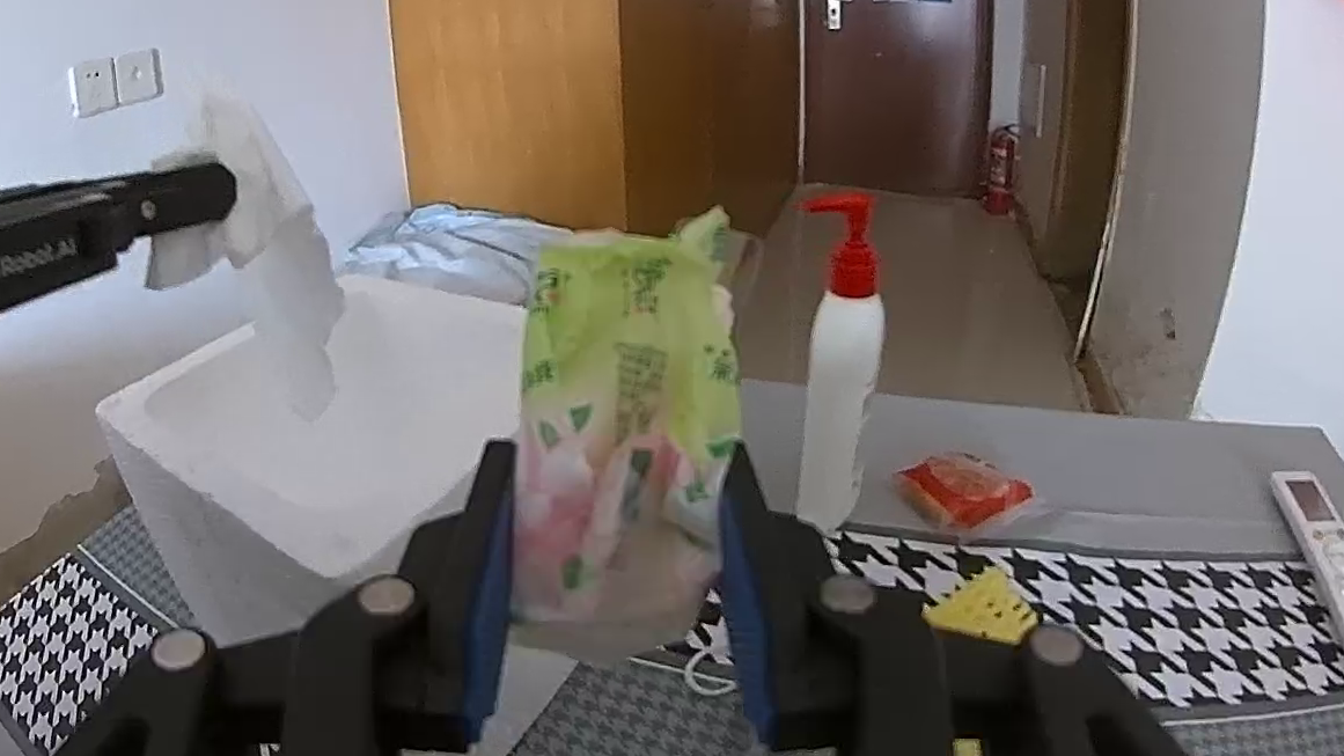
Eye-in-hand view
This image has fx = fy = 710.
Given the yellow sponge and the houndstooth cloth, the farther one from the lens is the houndstooth cloth.
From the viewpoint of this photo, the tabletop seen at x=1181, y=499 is 36.0 cm away.
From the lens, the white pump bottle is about 35.9 cm away.
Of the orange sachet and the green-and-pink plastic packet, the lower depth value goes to the green-and-pink plastic packet.
